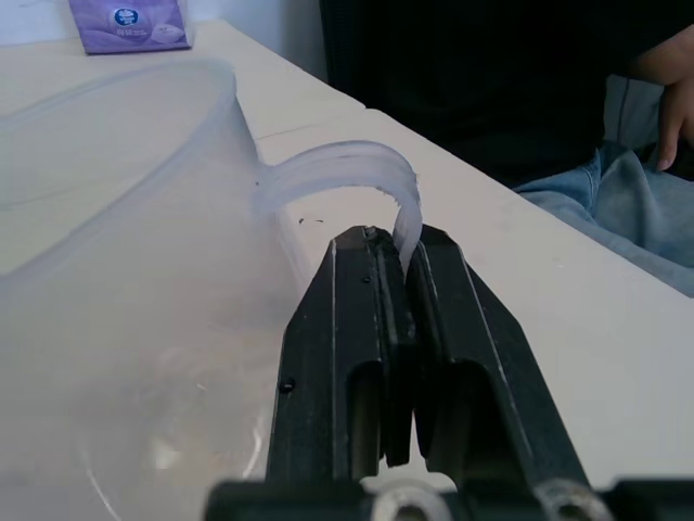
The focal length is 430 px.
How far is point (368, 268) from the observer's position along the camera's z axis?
6.9cm

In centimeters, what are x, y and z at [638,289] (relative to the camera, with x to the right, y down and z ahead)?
(14.0, 1.6, 20.2)

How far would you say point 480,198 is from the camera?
266mm

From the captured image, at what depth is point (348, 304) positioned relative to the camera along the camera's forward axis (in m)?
0.064

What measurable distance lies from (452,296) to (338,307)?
1.7 centimetres

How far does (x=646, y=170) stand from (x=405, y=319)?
0.834m

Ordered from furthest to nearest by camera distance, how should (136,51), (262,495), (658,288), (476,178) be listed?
(136,51), (476,178), (658,288), (262,495)

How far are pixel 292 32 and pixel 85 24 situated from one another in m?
0.376

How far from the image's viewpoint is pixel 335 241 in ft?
0.252

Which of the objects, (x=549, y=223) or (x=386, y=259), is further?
(x=549, y=223)

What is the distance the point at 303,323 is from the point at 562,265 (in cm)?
19.3

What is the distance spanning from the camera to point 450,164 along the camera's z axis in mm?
306

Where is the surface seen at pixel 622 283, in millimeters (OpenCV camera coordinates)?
(135, 13, 206)

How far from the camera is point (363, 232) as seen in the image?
0.080 meters

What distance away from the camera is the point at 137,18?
1.780 feet

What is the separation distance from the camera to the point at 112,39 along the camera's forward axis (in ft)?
1.814

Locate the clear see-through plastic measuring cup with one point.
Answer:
(120, 282)

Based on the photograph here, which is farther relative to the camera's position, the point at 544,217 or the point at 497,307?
the point at 544,217
